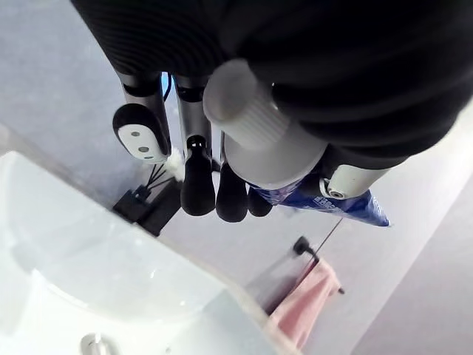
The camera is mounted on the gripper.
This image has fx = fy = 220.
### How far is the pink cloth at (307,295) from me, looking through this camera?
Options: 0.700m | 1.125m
0.700m

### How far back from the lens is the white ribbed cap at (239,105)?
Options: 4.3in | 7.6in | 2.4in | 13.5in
2.4in

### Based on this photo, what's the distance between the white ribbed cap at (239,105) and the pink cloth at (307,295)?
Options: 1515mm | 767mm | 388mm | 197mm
767mm

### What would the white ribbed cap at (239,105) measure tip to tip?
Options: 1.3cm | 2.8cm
2.8cm

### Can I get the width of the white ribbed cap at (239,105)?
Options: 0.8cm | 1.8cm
1.8cm

